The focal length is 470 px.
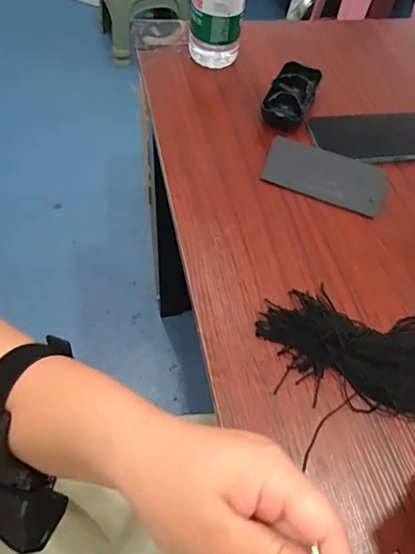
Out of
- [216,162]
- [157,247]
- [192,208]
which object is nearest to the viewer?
[192,208]

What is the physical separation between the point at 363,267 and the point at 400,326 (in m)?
0.07

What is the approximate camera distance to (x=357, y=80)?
1.948 feet

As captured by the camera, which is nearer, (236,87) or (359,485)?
(359,485)

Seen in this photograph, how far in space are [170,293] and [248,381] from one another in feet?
2.57

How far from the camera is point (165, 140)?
52.7 cm

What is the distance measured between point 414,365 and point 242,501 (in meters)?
0.20

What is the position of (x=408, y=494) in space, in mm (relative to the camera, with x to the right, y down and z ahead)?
(141, 150, 341)

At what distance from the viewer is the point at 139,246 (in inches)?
51.50

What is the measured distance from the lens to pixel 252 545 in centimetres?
23.0

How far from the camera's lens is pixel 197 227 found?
0.45 meters

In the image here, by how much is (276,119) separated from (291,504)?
0.40 metres

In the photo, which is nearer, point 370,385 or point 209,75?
point 370,385

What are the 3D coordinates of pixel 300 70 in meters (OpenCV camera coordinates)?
(0.114, -0.255, 0.550)

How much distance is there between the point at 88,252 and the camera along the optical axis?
1.34 metres

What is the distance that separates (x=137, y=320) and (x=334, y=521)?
97.9 cm

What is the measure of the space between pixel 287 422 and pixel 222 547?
0.14 meters

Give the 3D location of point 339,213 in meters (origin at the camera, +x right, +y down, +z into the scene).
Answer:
(0.135, -0.064, 0.468)

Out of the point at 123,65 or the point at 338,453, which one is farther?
the point at 123,65

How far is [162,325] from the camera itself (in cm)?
118.1

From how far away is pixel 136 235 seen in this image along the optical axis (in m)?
1.32

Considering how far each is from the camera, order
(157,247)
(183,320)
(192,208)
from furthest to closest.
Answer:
(183,320)
(157,247)
(192,208)

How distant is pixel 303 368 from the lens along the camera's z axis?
0.38m
